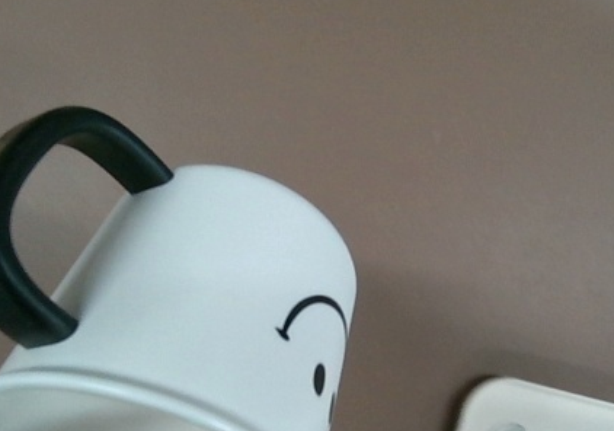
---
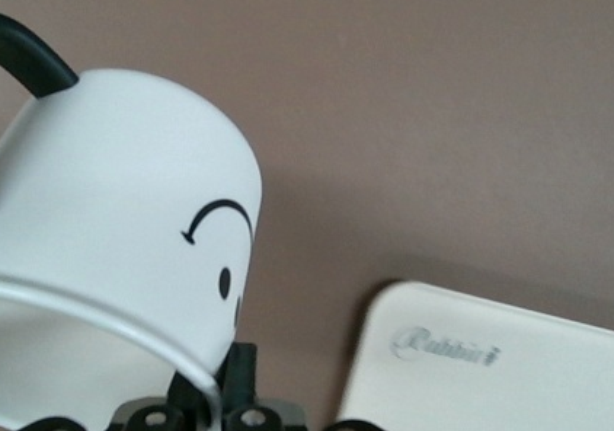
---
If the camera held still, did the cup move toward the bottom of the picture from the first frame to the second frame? no
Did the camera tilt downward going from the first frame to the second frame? yes
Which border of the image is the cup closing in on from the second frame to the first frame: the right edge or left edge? right edge
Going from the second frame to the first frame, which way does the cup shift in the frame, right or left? right
